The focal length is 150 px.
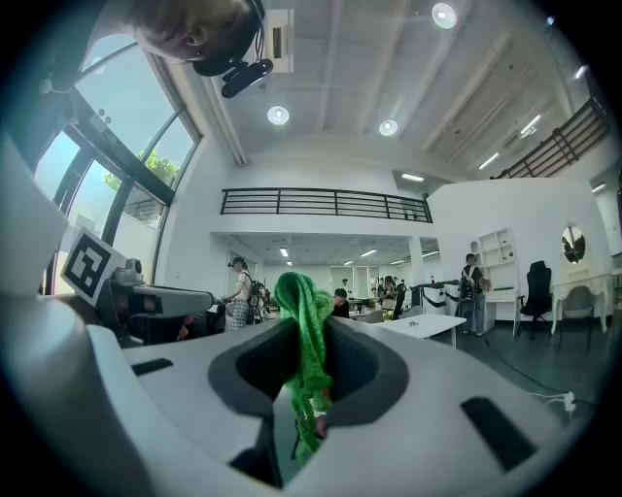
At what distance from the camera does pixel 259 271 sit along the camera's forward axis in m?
6.57

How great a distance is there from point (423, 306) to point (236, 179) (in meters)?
5.70

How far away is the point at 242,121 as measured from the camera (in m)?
3.23

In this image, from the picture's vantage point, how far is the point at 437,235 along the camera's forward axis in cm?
344.2

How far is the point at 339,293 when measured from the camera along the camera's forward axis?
201.5cm

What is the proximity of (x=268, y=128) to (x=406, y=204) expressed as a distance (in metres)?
4.80

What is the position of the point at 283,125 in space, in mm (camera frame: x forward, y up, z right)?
(3681, 3672, -808)

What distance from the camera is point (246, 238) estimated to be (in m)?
4.43

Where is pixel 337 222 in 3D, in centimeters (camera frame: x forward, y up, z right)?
(343.2, 56.6, 66.1)

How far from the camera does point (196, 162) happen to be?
2.40 m

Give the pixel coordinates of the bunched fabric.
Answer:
(303, 329)

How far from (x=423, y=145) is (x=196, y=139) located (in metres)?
7.29

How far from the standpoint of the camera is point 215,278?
3419mm

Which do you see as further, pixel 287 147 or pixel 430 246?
pixel 430 246

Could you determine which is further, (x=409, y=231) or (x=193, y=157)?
(x=409, y=231)

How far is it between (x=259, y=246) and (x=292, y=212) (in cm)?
221.9

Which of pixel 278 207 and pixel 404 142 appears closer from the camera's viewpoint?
pixel 278 207

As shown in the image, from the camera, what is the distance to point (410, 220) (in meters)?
3.63
